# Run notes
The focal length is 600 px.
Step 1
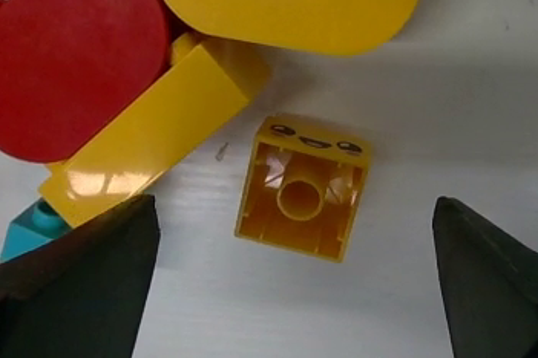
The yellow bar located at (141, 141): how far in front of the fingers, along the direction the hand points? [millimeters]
16
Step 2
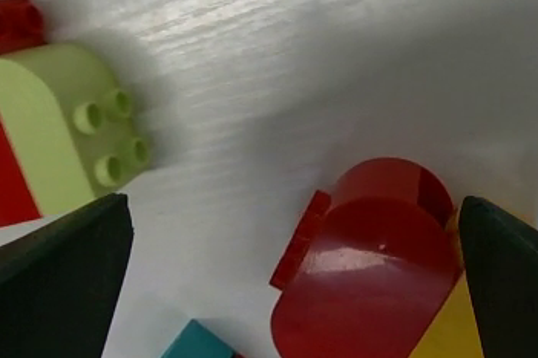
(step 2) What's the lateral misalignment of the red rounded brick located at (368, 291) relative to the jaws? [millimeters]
right: 19
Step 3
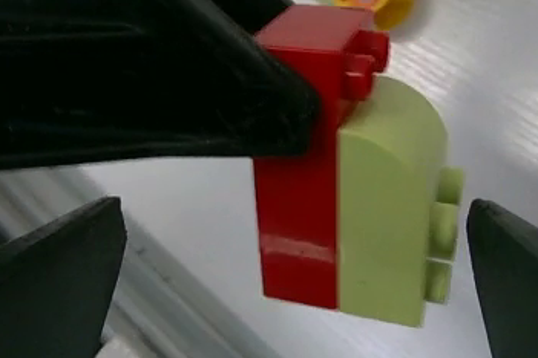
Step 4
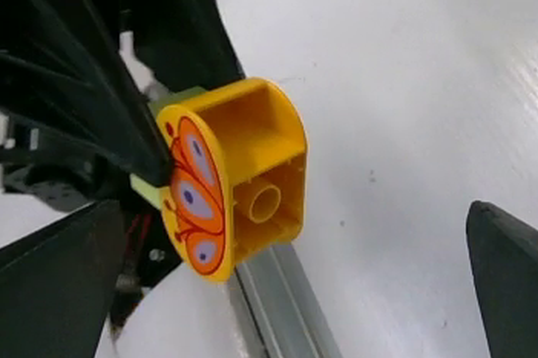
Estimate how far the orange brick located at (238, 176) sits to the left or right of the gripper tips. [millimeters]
left: 17
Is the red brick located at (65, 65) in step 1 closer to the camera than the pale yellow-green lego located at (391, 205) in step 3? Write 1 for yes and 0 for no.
0
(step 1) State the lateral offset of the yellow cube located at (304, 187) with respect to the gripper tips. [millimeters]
right: 2
